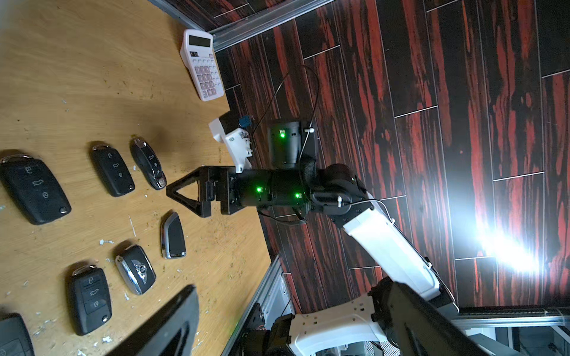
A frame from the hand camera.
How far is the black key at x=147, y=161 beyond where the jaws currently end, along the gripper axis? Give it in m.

0.245 m more.

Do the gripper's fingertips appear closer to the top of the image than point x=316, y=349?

Yes.

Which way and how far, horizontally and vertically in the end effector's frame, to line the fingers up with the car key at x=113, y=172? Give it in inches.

Shift 10.0 in left and 1.2 in down.

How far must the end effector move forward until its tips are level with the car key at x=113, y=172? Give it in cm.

About 19.5 cm, forward only.

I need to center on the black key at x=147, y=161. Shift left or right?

Left, as far as I can tell.

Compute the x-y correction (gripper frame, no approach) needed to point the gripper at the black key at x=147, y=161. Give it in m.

It's 0.239 m left and 0.034 m down.

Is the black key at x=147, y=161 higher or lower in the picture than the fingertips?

The black key at x=147, y=161 is higher in the picture.

